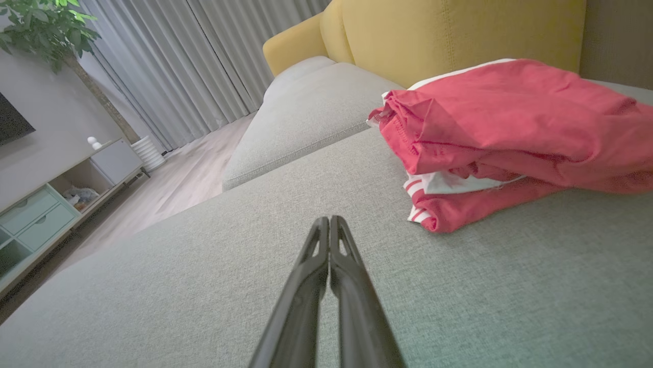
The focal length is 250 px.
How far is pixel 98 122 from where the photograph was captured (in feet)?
8.899

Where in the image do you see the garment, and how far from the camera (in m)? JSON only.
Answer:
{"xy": [510, 133], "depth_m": 0.142}

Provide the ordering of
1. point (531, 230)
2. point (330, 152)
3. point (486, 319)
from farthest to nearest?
point (330, 152)
point (531, 230)
point (486, 319)

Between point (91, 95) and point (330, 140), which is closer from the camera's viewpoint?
point (330, 140)

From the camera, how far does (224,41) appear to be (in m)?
3.035

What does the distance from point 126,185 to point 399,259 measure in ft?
11.797

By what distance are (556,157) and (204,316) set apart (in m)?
0.278

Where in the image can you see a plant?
(46, 31)

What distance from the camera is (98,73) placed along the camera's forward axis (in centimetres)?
292.2

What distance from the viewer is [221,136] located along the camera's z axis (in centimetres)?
295.2

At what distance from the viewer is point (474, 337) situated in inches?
5.30

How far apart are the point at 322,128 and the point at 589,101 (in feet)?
1.593

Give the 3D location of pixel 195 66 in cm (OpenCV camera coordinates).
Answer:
(-166.8, -174.6, 314.2)

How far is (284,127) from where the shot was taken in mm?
675

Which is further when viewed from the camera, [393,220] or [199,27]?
[199,27]

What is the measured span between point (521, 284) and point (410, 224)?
0.270 ft

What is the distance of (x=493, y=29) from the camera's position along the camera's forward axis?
45.3 centimetres

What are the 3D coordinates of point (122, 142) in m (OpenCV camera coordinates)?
(-2.105, -0.638, 2.527)

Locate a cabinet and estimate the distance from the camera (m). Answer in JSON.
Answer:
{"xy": [55, 204], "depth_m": 1.746}

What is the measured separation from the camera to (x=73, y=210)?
1.843m
